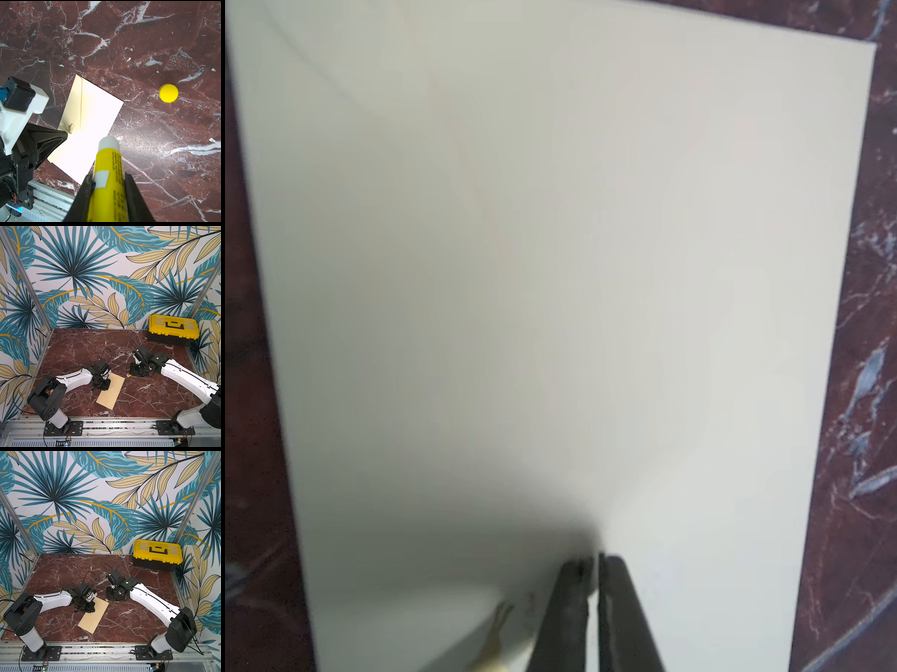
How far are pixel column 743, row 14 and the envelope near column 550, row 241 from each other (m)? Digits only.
0.051
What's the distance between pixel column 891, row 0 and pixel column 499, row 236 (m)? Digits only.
0.094
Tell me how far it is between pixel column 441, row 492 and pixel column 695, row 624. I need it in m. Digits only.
0.074
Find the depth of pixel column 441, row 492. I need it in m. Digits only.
0.084
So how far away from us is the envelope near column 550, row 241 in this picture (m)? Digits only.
0.079
